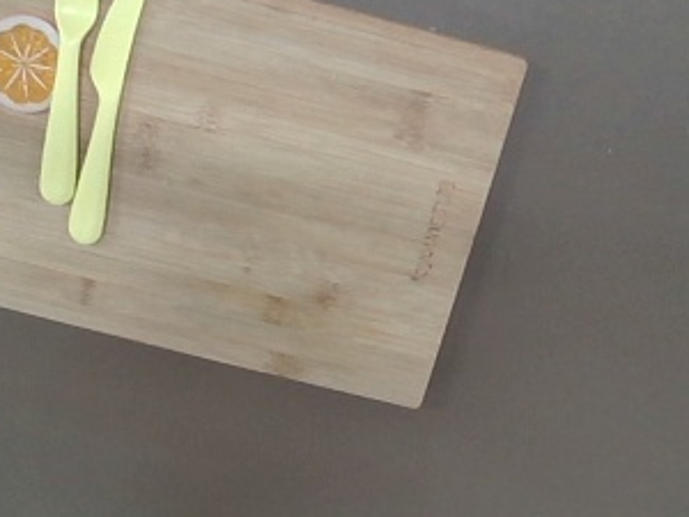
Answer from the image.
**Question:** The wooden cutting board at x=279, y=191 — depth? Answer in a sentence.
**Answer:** The distance between the camera and the wooden cutting board at x=279, y=191 comes out to 55.6 cm.

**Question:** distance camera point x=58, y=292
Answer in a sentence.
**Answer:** Point x=58, y=292 is at a depth of 57.2 cm.

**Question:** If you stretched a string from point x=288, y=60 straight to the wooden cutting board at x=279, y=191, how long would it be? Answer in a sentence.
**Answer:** The vector from point x=288, y=60 to the wooden cutting board at x=279, y=191 has a length of 8.1 cm.

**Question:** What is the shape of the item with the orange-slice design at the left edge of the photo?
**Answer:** Approximately round.

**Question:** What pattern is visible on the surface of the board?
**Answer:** The board displays streaky wood grain with scattered darker brown patches.

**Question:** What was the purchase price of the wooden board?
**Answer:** The photo cannot show that.

